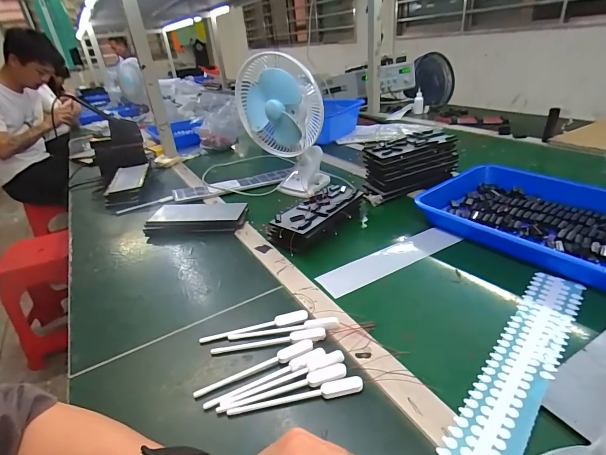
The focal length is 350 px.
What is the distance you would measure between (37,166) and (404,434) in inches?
80.72

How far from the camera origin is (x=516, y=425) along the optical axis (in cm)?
33.2

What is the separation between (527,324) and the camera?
439 millimetres

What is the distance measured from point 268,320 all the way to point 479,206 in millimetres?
475

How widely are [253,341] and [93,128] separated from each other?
74.15 inches

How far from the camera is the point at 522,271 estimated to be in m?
0.53

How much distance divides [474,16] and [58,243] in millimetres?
2588

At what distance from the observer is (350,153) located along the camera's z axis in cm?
114.6

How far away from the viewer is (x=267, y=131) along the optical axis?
2.660 ft

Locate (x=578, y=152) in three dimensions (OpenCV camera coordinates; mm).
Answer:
(706, -192, 905)

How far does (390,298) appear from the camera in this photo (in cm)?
50.5

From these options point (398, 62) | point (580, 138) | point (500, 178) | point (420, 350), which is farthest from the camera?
point (398, 62)

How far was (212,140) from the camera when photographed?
1.22m

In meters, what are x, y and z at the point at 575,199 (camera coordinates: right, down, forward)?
(0.503, -0.051, 0.651)

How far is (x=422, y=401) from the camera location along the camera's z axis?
1.182 feet

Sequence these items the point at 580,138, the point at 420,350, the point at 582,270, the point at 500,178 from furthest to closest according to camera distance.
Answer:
the point at 580,138, the point at 500,178, the point at 582,270, the point at 420,350

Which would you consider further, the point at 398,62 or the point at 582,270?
the point at 398,62

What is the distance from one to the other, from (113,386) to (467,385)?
0.41m

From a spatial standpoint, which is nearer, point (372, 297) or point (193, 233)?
point (372, 297)

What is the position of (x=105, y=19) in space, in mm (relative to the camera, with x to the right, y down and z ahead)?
(-1272, -1335, 2253)

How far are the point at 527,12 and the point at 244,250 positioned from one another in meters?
2.17

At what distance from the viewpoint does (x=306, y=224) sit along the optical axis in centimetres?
61.2
